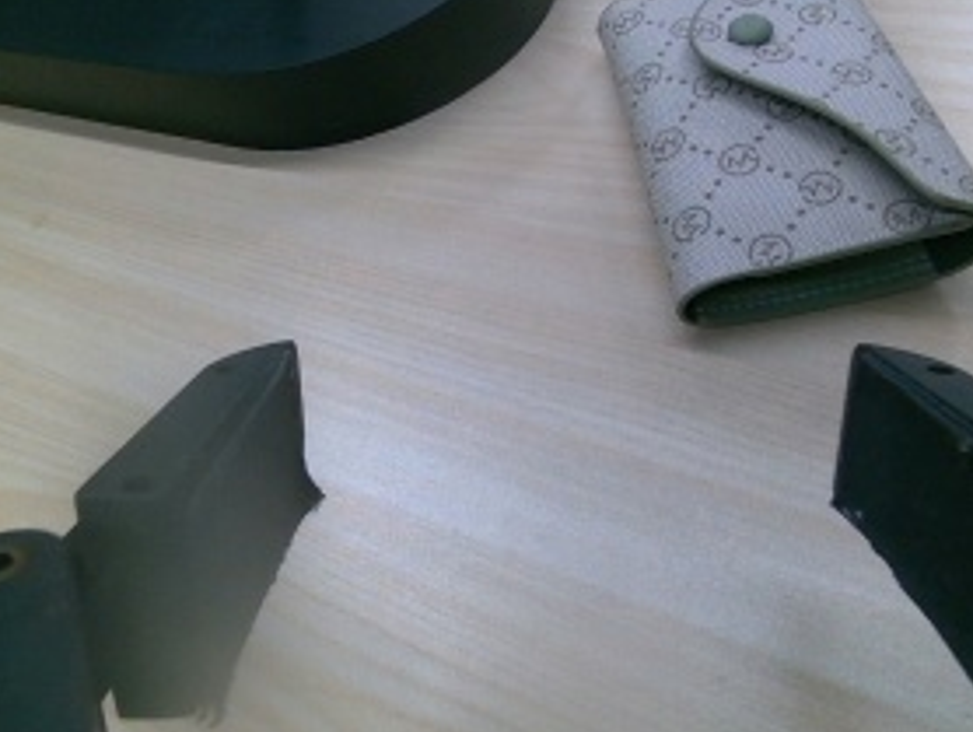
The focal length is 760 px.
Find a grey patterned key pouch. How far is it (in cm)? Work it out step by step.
Location: (820, 201)
Edges: (645, 176), (913, 86)
Span in the image = √((913 − 645)² + (176 − 86)²) = 283 px
Real span ≈ 5.9 cm
Depth = focal length × real span ÷ span in the image = 760 × 5.9 ÷ 283 = 15.8 cm
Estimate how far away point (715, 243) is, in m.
0.158
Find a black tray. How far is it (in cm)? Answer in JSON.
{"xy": [232, 33], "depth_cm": 27.7}
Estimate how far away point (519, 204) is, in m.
0.202
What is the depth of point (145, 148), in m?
0.252
